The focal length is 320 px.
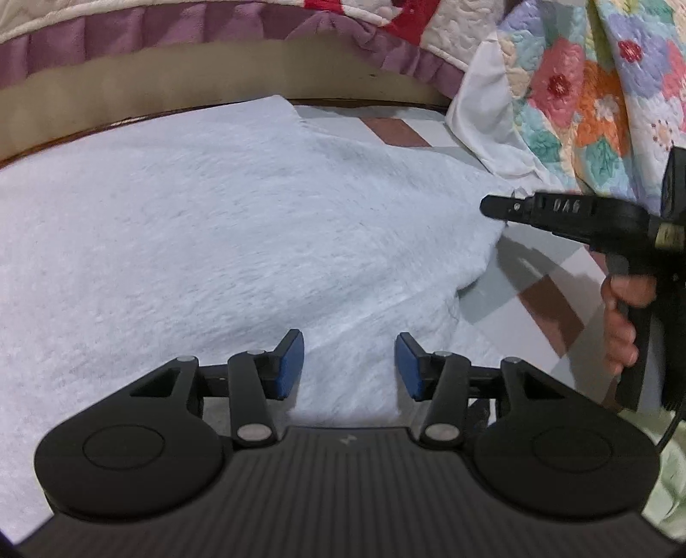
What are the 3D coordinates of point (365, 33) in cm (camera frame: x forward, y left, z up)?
(25.3, -1.7, 22.6)

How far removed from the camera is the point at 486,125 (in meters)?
0.393

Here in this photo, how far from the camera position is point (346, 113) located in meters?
0.346

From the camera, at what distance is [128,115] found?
24.5 centimetres

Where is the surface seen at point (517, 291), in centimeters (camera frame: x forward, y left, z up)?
(24.6, -14.3, -2.1)

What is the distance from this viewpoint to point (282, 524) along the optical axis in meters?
0.039

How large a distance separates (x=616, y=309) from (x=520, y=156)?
0.323 m

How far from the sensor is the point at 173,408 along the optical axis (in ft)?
0.210

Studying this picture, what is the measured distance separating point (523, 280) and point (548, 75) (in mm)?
364

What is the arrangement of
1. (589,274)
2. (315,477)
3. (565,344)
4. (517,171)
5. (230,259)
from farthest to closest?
(517,171)
(589,274)
(565,344)
(230,259)
(315,477)

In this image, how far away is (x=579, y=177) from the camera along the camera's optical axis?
0.404 meters

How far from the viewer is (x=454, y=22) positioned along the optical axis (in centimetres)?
32.0

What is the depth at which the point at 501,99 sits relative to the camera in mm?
372

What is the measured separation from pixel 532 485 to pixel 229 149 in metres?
0.276

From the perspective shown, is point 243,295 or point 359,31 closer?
point 243,295

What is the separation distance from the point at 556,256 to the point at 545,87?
0.298 meters

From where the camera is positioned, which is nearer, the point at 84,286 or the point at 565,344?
the point at 84,286
